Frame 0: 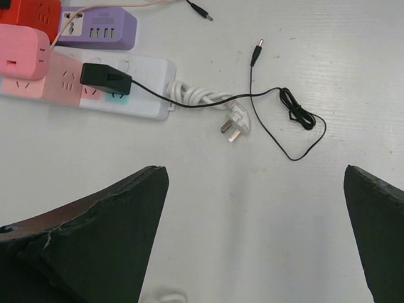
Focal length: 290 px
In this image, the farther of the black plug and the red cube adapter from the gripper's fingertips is the red cube adapter.
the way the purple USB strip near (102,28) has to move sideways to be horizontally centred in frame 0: right.
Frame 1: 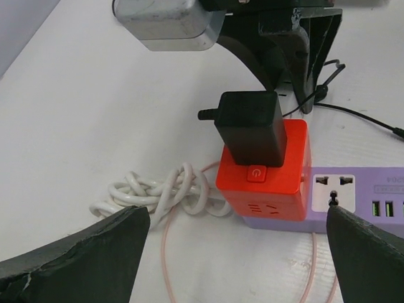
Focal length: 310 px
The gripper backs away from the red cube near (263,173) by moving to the left.
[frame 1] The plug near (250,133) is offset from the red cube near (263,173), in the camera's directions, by 0.4 in left, 0.9 in up and 1.1 in back.
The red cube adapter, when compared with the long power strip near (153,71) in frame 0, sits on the left.
